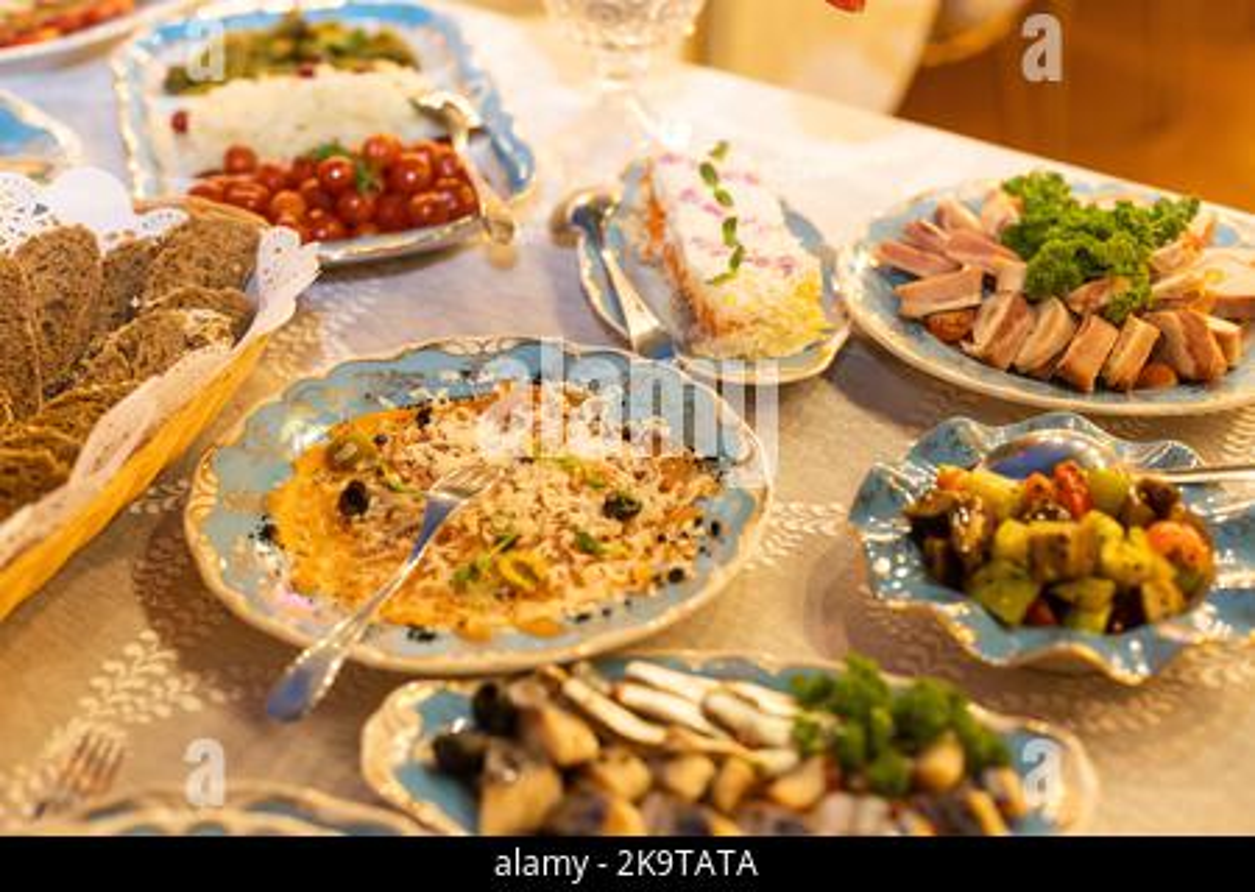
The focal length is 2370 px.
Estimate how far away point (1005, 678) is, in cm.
103.0
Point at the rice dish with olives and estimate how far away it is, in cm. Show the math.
Location: (514, 531)
Edge pixels: (274, 519), (715, 491)
Apparent span = sqrt((715 - 274)^2 + (519 - 491)^2) = 442 px
Real span ≈ 20.3 cm
Distance = focal length * real span / apparent span = 2370 * 20.3 / 442 = 108.8 cm
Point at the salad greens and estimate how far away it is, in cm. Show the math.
Location: (1091, 241)
Edge pixels: (1008, 229), (1172, 241)
Apparent span = sqrt((1172 - 1008)^2 + (241 - 229)^2) = 164 px
Real span ≈ 8.5 cm
Distance = focal length * real span / apparent span = 2370 * 8.5 / 164 = 122.8 cm
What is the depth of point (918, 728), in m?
0.923
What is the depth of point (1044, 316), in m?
1.199
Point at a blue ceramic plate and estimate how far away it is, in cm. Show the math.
Location: (458, 804)
Edge pixels: (363, 737), (1089, 759)
Apparent span = sqrt((1089 - 363)^2 + (759 - 737)^2) = 726 px
Real span ≈ 28.7 cm
Distance = focal length * real span / apparent span = 2370 * 28.7 / 726 = 93.7 cm
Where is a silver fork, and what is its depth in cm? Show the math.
Location: (361, 620)
Edge pixels: (277, 720), (481, 466)
Apparent span = sqrt((481 - 277)^2 + (720 - 466)^2) = 326 px
Real span ≈ 13.4 cm
Distance = focal length * real span / apparent span = 2370 * 13.4 / 326 = 97.4 cm
